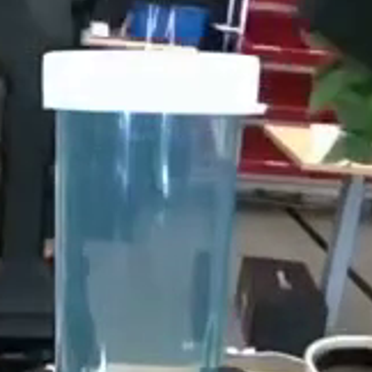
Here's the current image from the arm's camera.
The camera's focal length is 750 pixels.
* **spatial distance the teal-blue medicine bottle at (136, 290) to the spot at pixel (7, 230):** 498 mm
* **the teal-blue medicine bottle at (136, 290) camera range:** 93 mm
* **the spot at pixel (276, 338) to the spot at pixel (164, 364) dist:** 2952 mm
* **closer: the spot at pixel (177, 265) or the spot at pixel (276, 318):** the spot at pixel (177, 265)
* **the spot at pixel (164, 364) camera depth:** 94 mm
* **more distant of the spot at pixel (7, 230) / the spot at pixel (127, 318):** the spot at pixel (7, 230)
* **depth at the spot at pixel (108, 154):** 90 mm
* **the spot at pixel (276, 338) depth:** 2968 mm
